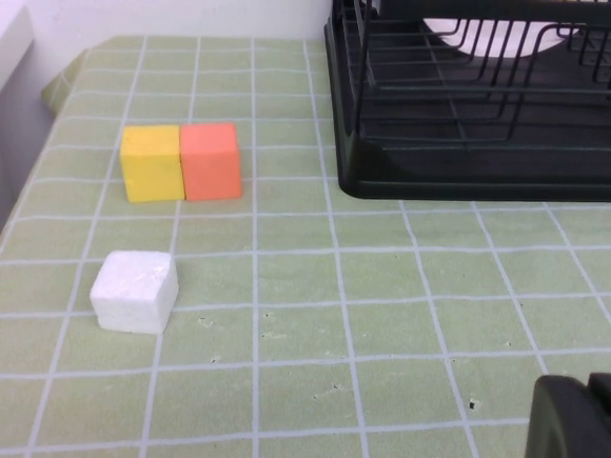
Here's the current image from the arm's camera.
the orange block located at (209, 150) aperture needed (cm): 3.6
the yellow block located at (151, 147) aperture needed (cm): 3.5
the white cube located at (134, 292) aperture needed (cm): 4.4
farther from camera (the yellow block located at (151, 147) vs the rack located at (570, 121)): rack
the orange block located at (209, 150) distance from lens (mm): 404
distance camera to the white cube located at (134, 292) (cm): 32.0
